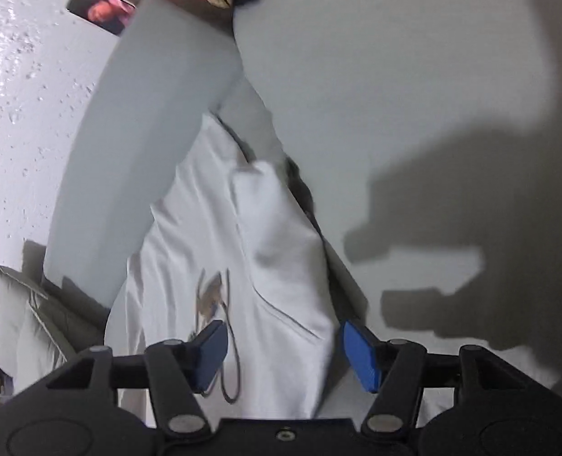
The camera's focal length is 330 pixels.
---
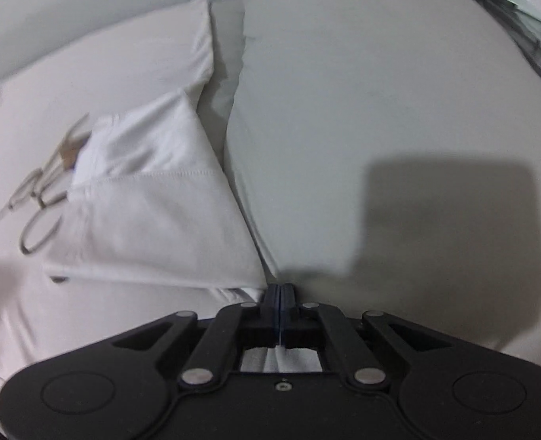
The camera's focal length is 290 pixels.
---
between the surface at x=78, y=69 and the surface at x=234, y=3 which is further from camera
The surface at x=234, y=3.
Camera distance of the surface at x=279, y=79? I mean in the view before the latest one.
31.9 centimetres.
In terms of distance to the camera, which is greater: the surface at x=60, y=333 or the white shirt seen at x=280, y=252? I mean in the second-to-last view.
The surface at x=60, y=333.
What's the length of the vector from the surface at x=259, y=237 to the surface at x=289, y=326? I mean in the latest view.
8.6 centimetres.
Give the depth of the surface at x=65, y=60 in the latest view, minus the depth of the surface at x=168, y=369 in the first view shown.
28.9 centimetres.
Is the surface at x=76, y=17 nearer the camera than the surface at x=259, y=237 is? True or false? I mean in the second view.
False.
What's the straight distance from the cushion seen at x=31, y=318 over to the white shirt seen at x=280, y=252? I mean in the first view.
95.0 centimetres.
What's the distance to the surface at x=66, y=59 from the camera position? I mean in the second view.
36.5 centimetres.
